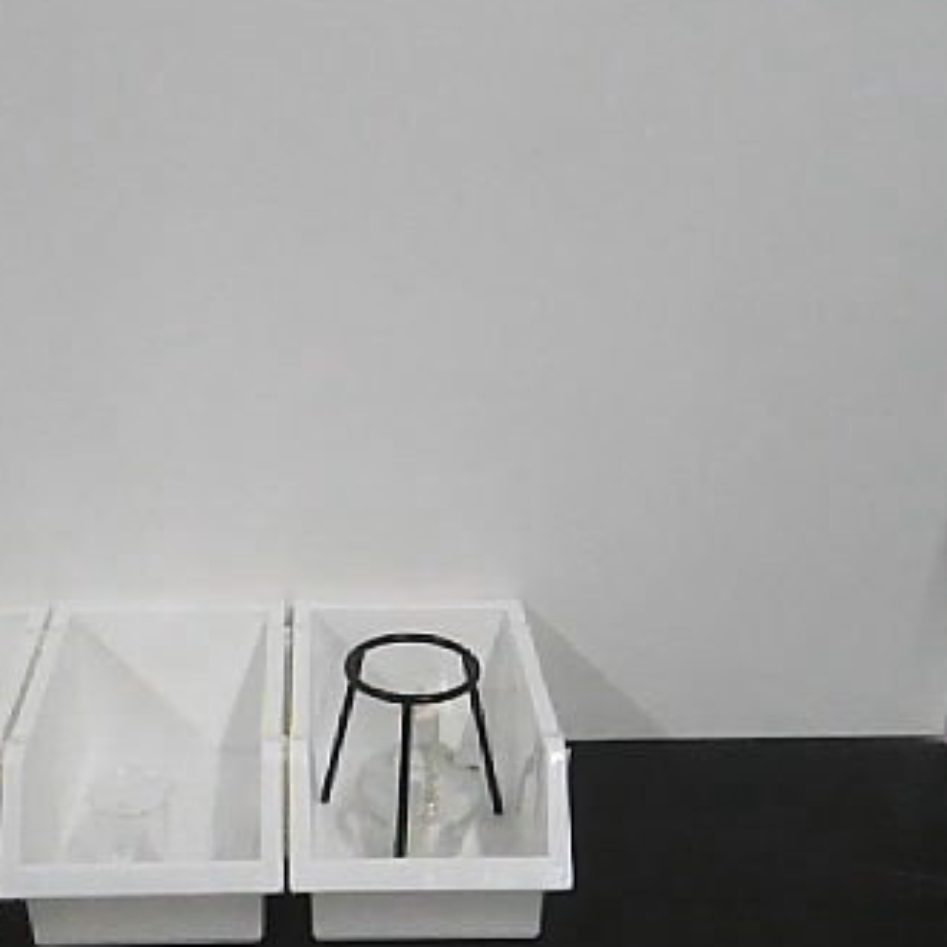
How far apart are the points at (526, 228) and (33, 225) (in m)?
0.296
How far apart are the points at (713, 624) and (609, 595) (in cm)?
7.6
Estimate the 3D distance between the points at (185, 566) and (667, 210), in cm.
37.9
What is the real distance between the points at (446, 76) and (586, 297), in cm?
15.7
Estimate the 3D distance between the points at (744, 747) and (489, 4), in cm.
52.0
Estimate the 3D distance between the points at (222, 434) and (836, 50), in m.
0.430
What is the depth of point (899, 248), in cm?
87.3
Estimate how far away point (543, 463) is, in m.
0.913
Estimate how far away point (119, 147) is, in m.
0.826
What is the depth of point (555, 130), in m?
0.832
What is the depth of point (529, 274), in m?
0.864
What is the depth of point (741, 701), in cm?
98.8
